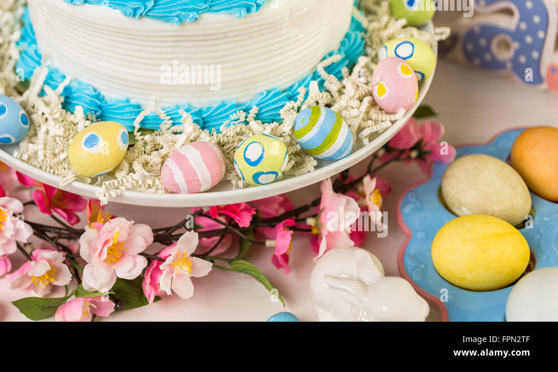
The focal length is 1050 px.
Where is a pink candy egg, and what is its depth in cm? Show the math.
Pixel: (193, 168)
Edges: (161, 181), (223, 156)
Span in pixels = sqrt((223 - 161)^2 + (181 - 156)^2) = 67 px
True span ≈ 3.7 cm
Distance = focal length * true span / span in pixels = 1050 * 3.7 / 67 = 58.0 cm
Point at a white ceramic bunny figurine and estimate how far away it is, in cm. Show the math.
Pixel: (362, 289)
Edges: (310, 274), (428, 310)
Span in pixels = sqrt((428 - 310)^2 + (310 - 274)^2) = 123 px
True span ≈ 6.7 cm
Distance = focal length * true span / span in pixels = 1050 * 6.7 / 123 = 57.2 cm
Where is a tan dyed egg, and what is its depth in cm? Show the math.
Pixel: (485, 189)
Edges: (443, 174), (531, 204)
Span in pixels = sqrt((531 - 443)^2 + (204 - 174)^2) = 93 px
True span ≈ 5.6 cm
Distance = focal length * true span / span in pixels = 1050 * 5.6 / 93 = 63.2 cm
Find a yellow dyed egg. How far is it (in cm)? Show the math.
Pixel: (479, 252)
Edges: (431, 249), (529, 257)
Span in pixels = sqrt((529 - 431)^2 + (257 - 249)^2) = 98 px
True span ≈ 5.6 cm
Distance = focal length * true span / span in pixels = 1050 * 5.6 / 98 = 60.0 cm
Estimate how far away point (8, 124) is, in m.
0.611
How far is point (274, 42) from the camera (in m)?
0.610
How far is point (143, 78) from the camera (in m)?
0.612
